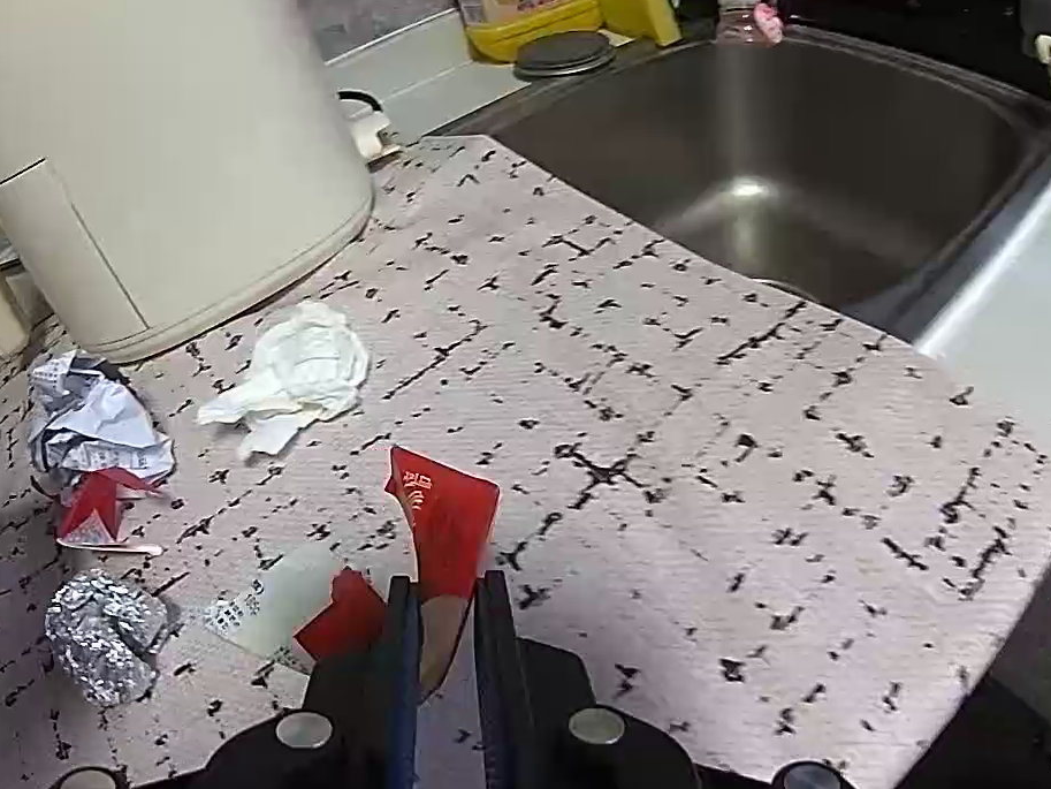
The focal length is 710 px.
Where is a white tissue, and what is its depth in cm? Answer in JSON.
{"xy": [295, 371], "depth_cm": 30.3}
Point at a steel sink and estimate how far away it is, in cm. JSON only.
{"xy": [772, 164], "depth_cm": 53.7}
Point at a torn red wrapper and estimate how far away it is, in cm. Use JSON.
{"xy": [448, 513], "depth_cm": 13.4}
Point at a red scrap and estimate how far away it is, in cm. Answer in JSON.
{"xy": [94, 507], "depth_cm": 27.2}
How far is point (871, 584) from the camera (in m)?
0.178
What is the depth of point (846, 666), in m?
0.164
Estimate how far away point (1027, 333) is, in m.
0.216
